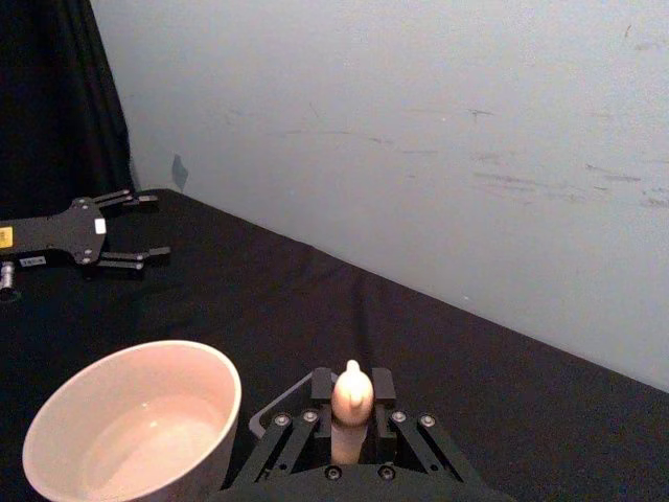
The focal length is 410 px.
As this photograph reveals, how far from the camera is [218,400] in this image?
1.021 ft

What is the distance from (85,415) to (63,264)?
0.141 meters

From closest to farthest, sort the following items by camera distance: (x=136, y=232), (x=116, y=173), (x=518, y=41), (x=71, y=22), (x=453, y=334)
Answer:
(x=518, y=41), (x=453, y=334), (x=136, y=232), (x=71, y=22), (x=116, y=173)

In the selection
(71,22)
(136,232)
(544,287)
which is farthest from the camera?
(71,22)

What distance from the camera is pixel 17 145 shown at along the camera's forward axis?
2.692 feet

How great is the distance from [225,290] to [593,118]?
1.407 feet

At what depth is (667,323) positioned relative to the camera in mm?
351

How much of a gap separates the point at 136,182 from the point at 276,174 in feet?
1.747

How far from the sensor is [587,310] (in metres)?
0.391

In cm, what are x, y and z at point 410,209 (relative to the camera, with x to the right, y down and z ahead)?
(9.2, -4.9, 48.8)

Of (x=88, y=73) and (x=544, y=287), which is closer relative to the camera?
(x=544, y=287)

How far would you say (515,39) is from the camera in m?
0.349

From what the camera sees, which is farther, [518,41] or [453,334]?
[453,334]

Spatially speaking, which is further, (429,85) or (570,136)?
(429,85)

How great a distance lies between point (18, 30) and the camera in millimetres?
778

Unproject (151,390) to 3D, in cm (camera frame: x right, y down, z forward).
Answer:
(-14.5, 11.1, 32.7)

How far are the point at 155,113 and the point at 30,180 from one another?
0.308 m

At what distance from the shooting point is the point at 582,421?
1.114 feet

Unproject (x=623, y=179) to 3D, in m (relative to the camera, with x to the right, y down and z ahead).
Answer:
(0.238, -0.059, 0.334)

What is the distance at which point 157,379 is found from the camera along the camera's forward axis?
1.072 feet

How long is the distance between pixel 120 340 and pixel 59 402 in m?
0.168

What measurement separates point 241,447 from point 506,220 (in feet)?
1.056

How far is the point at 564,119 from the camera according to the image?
13.64 inches
